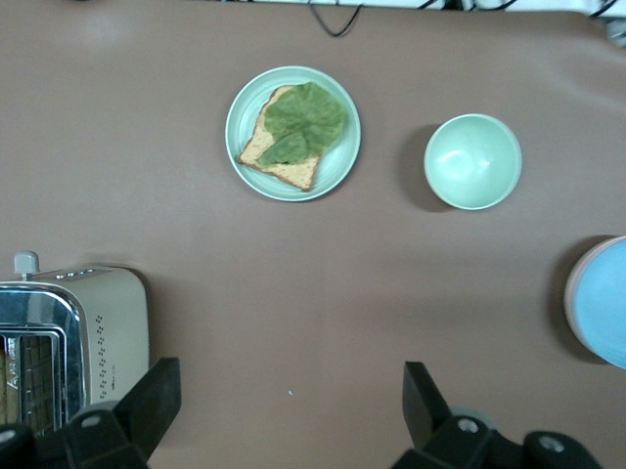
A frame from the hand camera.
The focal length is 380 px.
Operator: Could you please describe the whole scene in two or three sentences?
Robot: A brown surface holds a mint green plate with a slice of bread topped by a green leaf, with an empty mint green bowl to its right. A toaster sits at the lower left, and a round blue dish is partly visible at the right edge. Black gripper fingers reach in from the bottom, and some dark cables show at the top.
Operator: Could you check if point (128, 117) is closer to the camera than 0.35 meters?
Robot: no
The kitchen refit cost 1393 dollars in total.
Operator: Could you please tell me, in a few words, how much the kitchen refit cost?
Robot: 1393 dollars
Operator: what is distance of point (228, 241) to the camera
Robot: ~0.591 meters
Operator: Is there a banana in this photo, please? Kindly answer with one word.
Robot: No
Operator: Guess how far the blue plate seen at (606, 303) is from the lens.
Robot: ~0.580 meters
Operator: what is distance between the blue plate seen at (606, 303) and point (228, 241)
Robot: ~0.594 meters
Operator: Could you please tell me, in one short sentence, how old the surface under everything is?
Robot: Sorry, I can't tell its age from the photo.
